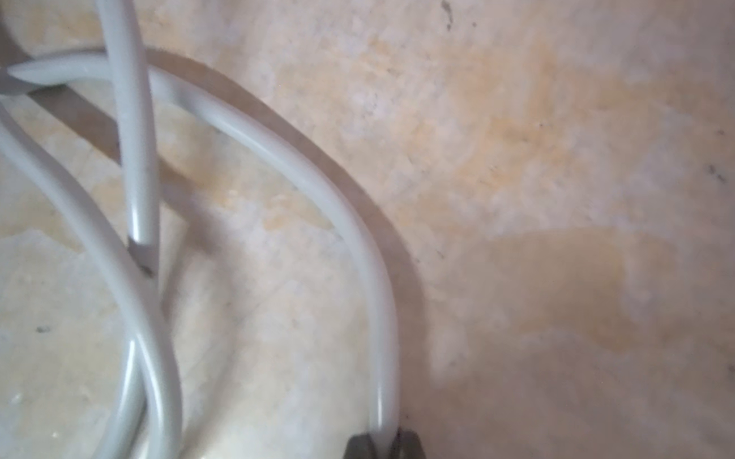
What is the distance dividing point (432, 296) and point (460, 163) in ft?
0.113

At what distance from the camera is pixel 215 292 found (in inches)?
4.18

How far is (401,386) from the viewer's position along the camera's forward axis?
99 mm

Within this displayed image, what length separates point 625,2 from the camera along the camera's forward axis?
4.08 inches

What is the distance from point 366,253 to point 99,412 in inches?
3.36

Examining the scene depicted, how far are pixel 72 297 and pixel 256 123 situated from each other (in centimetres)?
7.0

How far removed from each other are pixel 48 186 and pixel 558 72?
136 mm

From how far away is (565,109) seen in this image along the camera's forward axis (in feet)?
0.335

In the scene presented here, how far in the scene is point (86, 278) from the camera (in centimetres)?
11.0

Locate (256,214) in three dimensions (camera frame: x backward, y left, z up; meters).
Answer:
(-0.107, 0.030, 0.004)

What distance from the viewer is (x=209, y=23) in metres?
0.115

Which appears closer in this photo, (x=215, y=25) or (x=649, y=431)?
(x=649, y=431)

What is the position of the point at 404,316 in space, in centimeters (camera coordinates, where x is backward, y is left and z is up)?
(-10.0, -1.0, -2.2)

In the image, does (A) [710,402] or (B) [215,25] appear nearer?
(A) [710,402]

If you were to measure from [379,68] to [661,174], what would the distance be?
3.13 inches

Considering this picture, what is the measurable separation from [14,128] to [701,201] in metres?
0.183

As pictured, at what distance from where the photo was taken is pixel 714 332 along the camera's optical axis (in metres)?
0.092

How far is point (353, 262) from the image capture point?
0.103 meters

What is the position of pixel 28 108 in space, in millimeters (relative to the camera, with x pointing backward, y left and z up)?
(-117, 99, 33)

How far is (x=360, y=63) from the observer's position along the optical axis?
109 mm

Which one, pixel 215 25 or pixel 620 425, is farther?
pixel 215 25
